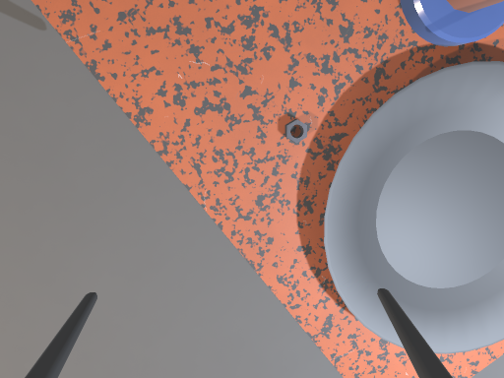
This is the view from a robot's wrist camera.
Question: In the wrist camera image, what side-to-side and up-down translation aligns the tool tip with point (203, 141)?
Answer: Left 2.8 cm; up 1.2 cm

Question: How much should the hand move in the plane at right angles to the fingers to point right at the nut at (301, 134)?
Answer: Right 5.0 cm; up 1.6 cm

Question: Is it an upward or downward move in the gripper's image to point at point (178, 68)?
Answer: Up

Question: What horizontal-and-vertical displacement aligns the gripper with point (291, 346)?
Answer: Right 4.6 cm; down 17.4 cm

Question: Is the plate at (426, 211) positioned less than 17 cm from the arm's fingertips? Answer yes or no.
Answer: No

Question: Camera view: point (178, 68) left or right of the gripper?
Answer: Left

